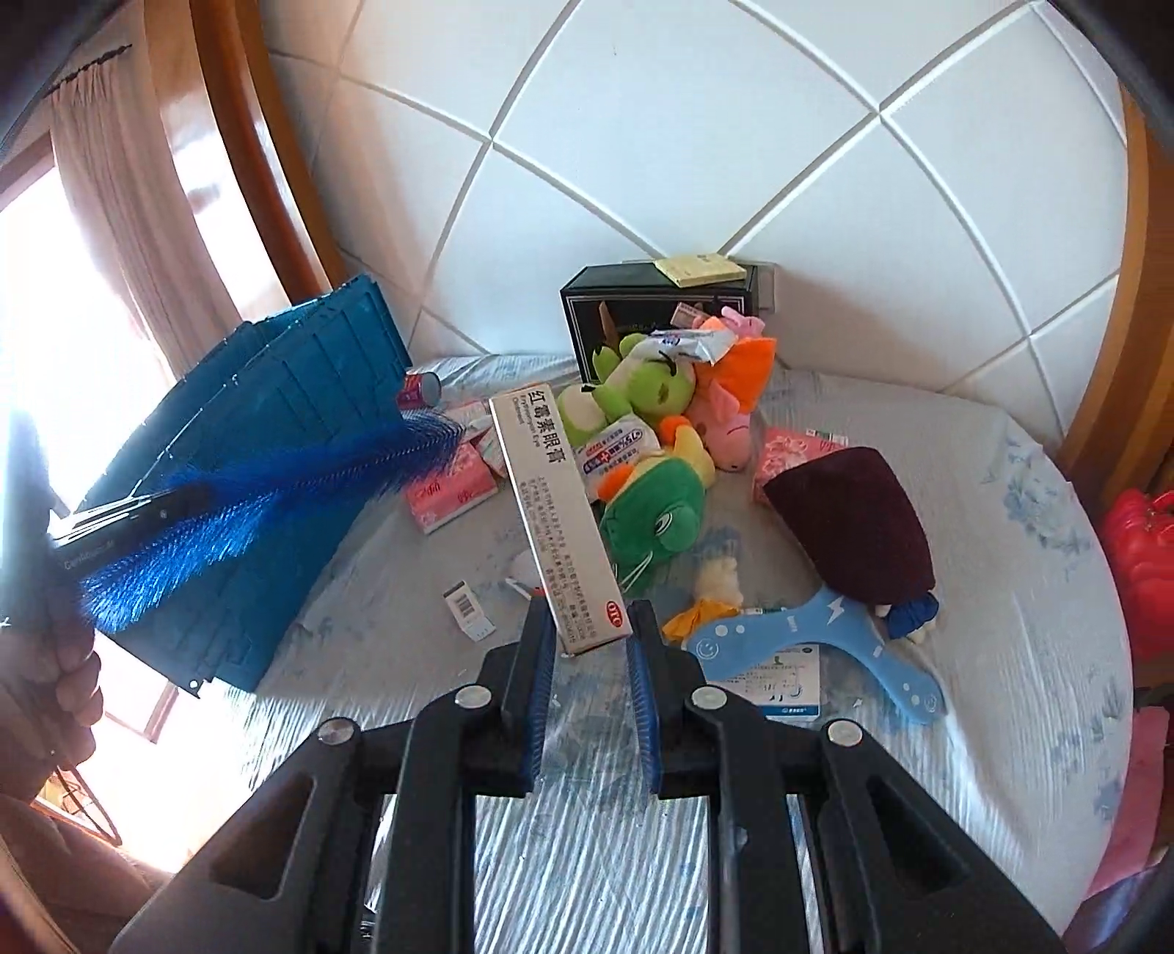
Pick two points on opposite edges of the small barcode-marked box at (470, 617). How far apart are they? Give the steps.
Actual size ~ 6.5 cm
Endpoints: (452, 588), (484, 638)
Apparent size = sqrt((484 - 452)**2 + (638 - 588)**2) = 59 px
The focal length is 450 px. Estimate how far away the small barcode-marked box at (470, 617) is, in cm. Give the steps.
Depth = focal length * actual size / apparent size = 450 * 6.5 / 59 = 49.6 cm
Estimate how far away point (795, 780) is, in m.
0.06
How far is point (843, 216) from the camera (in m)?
0.48
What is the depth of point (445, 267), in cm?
81.6
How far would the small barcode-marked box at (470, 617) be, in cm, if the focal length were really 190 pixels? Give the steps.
Depth = focal length * actual size / apparent size = 190 * 6.5 / 59 = 20.9 cm
